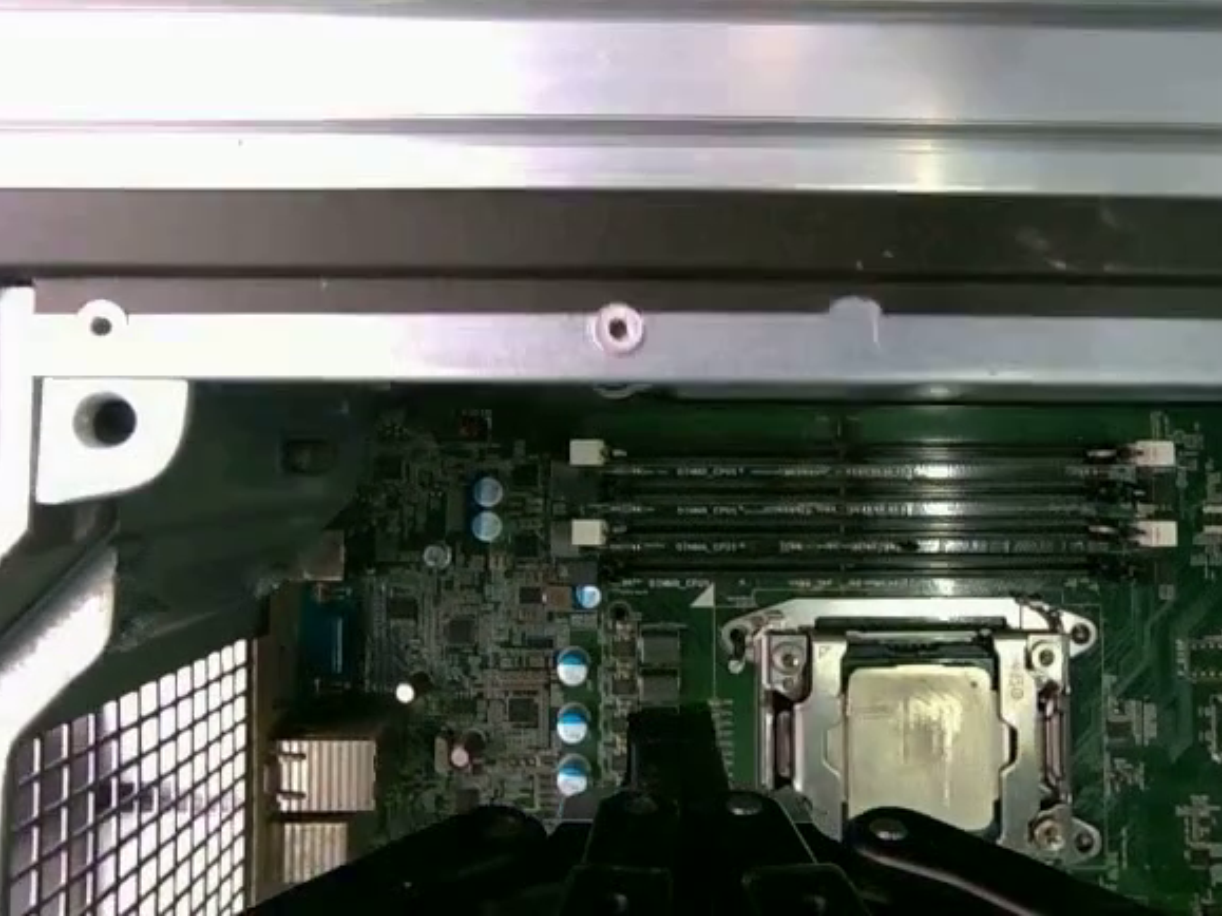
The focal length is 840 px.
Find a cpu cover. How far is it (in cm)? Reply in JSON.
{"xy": [1041, 737], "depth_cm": 22.0}
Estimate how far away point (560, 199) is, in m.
0.080
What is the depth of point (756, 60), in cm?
26.0
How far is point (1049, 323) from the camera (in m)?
0.081
